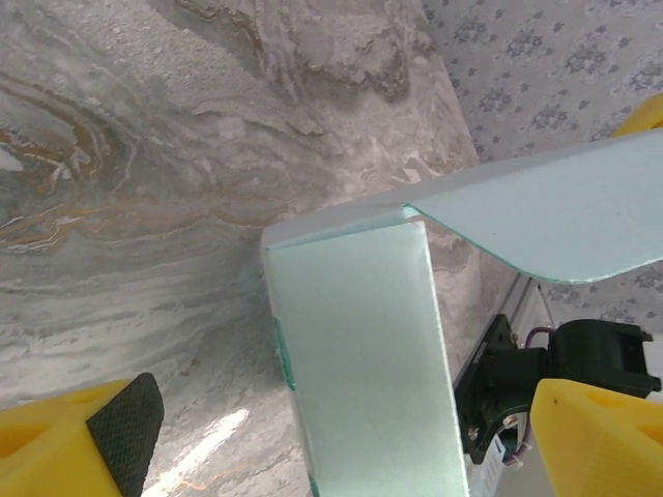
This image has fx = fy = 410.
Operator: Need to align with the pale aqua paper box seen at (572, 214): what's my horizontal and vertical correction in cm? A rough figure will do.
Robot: right by 6, up by 4
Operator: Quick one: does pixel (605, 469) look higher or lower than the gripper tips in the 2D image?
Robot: lower
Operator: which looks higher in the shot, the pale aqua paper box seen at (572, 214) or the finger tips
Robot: the pale aqua paper box seen at (572, 214)
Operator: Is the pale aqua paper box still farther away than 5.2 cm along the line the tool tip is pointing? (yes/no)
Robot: no
